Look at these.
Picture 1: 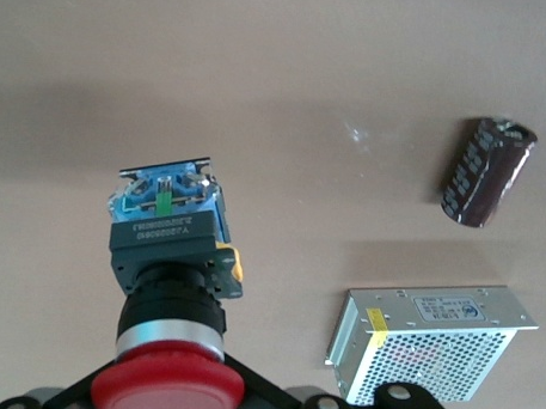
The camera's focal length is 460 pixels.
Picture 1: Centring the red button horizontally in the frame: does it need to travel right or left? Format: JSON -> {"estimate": "right"}
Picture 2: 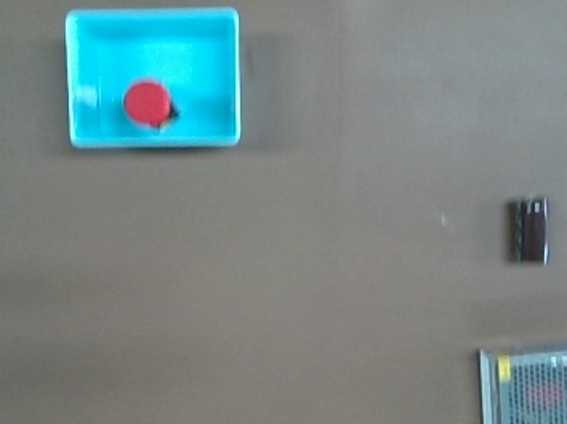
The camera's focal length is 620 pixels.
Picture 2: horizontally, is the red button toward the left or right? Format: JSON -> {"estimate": "left"}
